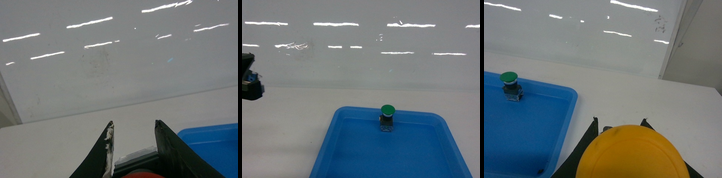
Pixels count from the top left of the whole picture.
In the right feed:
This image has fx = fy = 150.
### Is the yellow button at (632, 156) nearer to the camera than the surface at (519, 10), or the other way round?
The yellow button at (632, 156).

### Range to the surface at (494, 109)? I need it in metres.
0.366 metres.

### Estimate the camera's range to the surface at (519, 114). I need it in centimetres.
37.0 centimetres.

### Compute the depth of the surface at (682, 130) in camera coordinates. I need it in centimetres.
44.1 centimetres.

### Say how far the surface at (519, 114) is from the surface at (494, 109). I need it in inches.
2.4 inches.

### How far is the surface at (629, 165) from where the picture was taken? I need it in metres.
0.061 metres.

